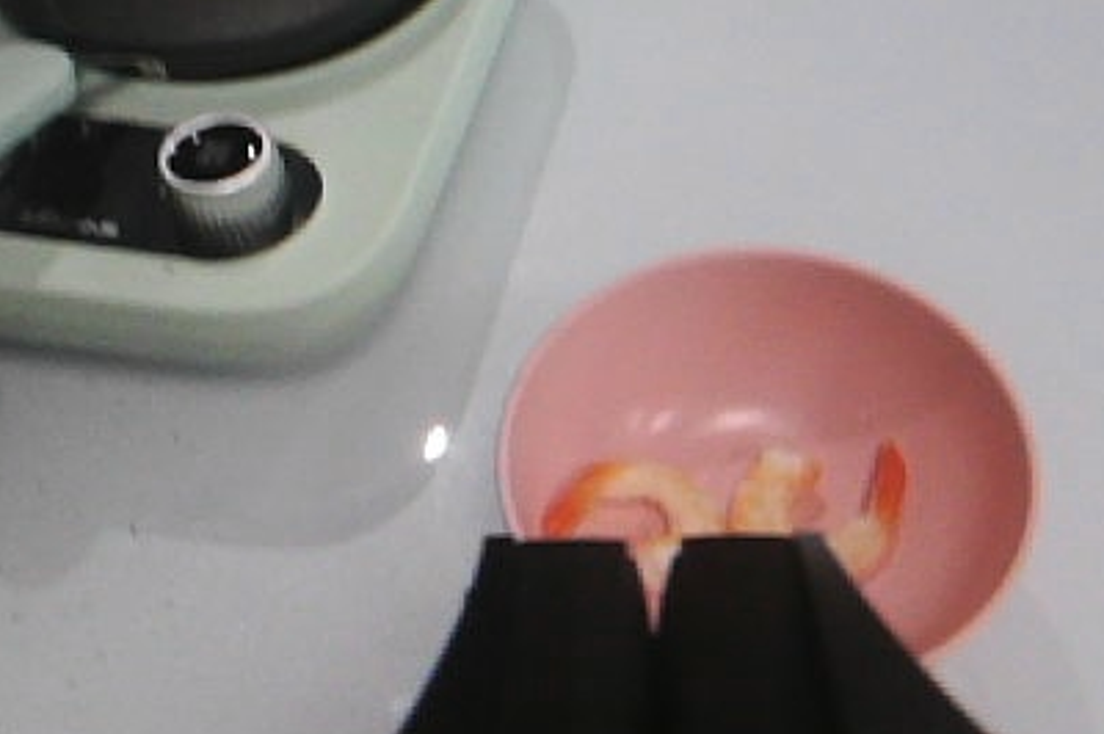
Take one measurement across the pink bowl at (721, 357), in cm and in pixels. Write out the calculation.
Physical size ≈ 13.3 cm
Edge pixels: (533, 355), (1030, 502)
Size in the image = √((1030 - 533)² + (502 - 355)²) = 518 px
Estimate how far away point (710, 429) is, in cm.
39.7
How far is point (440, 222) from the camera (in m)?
0.47
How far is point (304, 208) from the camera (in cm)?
39.8
